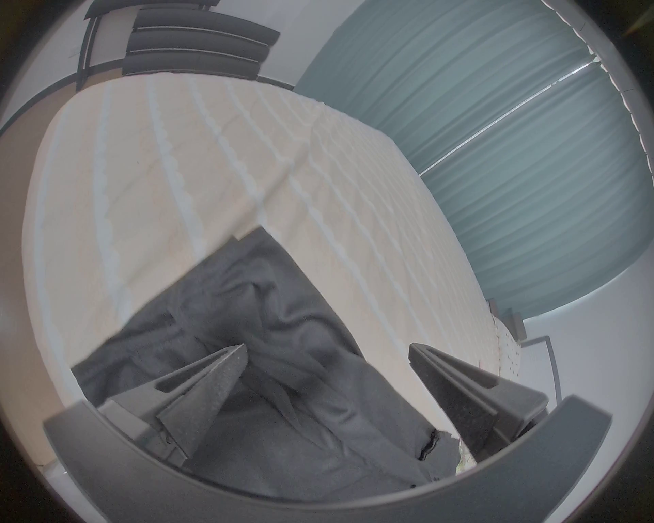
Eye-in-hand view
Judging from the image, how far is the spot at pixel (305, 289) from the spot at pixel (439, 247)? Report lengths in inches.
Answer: ~22.6 in
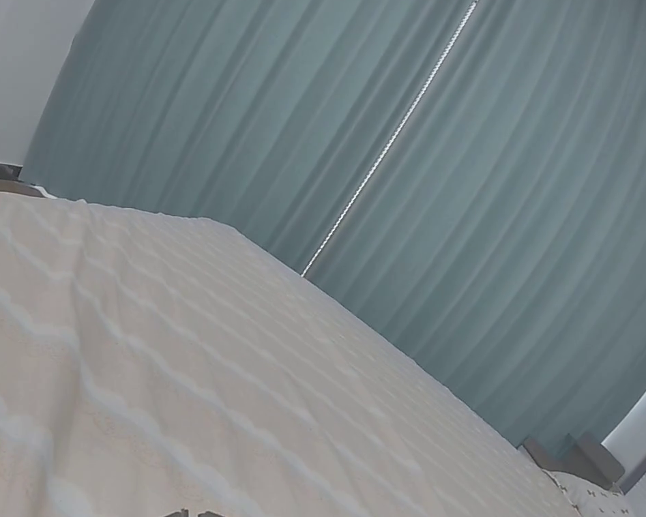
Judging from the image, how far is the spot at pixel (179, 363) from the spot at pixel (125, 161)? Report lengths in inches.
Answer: ~61.5 in
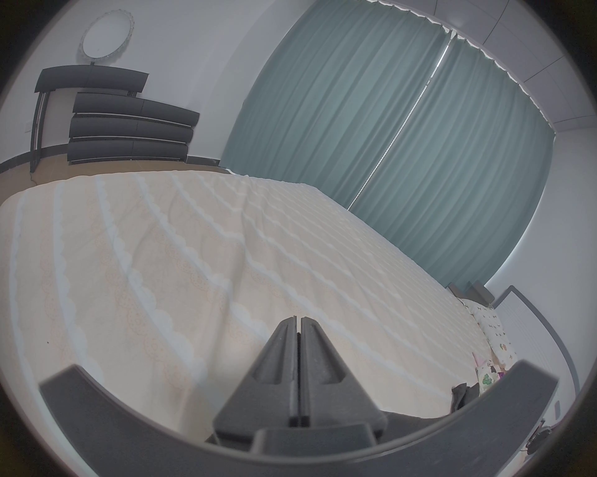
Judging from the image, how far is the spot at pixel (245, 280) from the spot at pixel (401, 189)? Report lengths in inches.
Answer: ~57.1 in
